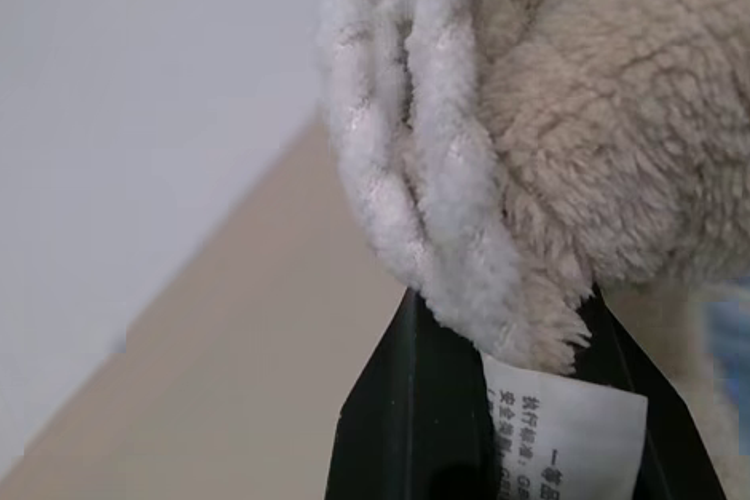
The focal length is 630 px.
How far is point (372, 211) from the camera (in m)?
0.07
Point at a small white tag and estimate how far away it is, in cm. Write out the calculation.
Position in the image: (568, 433)
Endpoints: (501, 482), (635, 482)
Span in pixels = 635 − 501 = 134 px
Actual span ≈ 1.3 cm
Depth = focal length × actual span / span in pixels = 630 × 1.3 / 134 = 6.1 cm
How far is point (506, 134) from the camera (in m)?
0.07
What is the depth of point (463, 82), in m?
0.07
